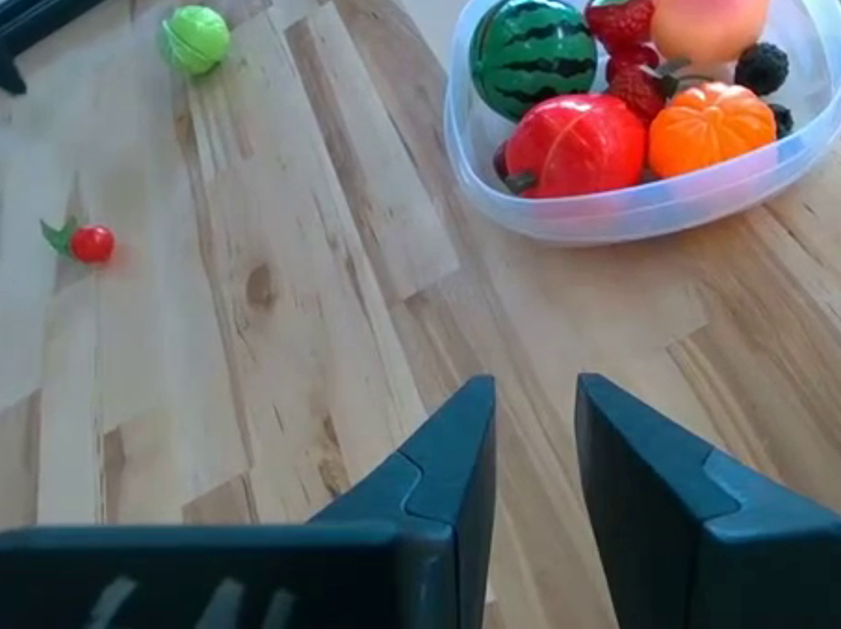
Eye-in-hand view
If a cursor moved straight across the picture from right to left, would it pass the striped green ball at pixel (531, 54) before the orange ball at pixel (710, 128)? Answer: No.
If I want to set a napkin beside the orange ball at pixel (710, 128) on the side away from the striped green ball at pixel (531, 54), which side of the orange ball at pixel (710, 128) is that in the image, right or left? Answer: Right.
